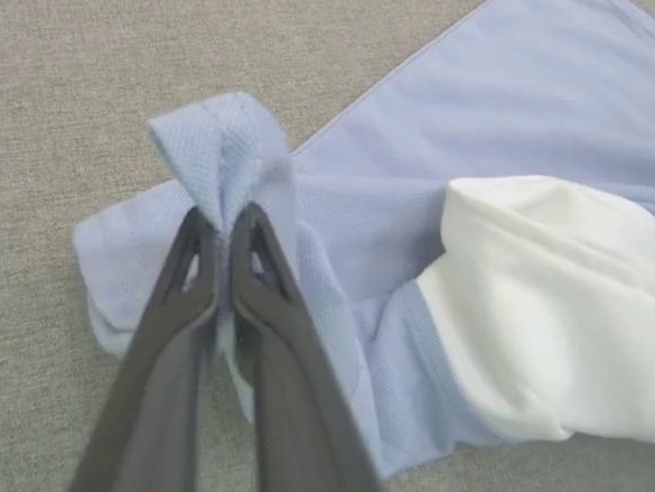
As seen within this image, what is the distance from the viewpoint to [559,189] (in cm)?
22.1

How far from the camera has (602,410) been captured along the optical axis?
196mm

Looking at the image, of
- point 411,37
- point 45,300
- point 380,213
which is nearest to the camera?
point 45,300

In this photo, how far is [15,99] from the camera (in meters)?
0.192

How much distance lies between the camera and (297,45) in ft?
0.846

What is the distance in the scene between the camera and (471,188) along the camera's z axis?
20.4 centimetres

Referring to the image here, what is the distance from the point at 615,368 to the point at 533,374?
0.026 meters

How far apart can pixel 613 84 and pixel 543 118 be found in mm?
69

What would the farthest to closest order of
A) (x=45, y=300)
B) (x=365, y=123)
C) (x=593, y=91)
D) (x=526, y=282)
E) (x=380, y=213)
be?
(x=593, y=91) → (x=365, y=123) → (x=380, y=213) → (x=526, y=282) → (x=45, y=300)

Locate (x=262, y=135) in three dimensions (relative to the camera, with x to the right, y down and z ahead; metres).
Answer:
(-0.012, -0.020, 0.098)

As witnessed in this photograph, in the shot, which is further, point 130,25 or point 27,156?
point 130,25

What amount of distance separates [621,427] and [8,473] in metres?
0.190

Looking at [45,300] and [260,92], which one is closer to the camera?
[45,300]

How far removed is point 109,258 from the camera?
16.7 centimetres

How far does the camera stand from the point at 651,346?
0.194 metres

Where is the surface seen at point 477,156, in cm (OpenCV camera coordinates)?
(6.7, -4.2, 26.4)

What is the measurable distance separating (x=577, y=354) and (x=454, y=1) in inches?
8.40

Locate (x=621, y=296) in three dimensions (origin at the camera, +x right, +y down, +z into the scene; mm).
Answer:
(89, 15, 192)

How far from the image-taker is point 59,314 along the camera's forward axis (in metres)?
0.170

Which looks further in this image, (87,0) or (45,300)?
(87,0)

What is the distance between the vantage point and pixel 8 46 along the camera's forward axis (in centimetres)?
20.0

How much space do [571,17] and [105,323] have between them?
32.5 cm
